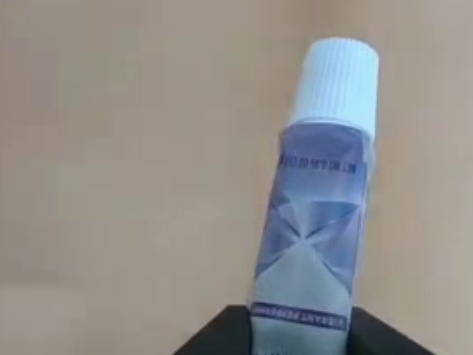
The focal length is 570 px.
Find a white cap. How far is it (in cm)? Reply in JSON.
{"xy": [333, 81], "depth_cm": 10.5}
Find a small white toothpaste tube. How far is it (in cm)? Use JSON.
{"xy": [307, 228], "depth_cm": 9.5}
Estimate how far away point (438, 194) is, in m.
0.201
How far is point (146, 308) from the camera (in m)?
0.166
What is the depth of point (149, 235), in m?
0.172
